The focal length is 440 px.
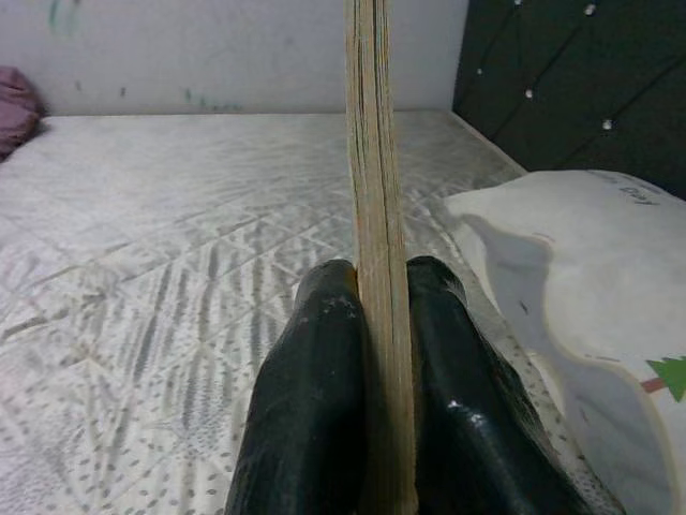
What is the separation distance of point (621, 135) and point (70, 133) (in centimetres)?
127.8

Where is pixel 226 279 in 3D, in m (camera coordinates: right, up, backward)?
(-0.180, -0.035, -0.668)

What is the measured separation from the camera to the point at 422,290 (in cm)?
7.7

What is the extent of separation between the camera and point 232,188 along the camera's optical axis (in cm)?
92.2

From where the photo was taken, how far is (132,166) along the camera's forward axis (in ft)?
3.253

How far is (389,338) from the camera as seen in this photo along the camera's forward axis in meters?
0.070

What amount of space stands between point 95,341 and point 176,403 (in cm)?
16.0

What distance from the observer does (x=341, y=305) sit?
7.2 cm

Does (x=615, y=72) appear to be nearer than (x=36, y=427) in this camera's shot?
No

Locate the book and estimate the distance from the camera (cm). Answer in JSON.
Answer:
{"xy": [370, 161], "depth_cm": 8.6}

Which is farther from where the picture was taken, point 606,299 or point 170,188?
point 170,188

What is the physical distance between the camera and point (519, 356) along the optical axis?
0.563 meters

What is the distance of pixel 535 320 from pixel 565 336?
53 millimetres

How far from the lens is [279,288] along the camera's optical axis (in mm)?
656

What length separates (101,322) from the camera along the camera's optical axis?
1.927 ft

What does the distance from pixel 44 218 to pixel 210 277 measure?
38.6 centimetres

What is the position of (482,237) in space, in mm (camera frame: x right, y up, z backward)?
(205, 29, -650)

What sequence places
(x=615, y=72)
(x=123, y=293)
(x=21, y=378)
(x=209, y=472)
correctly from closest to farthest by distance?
1. (x=209, y=472)
2. (x=21, y=378)
3. (x=123, y=293)
4. (x=615, y=72)
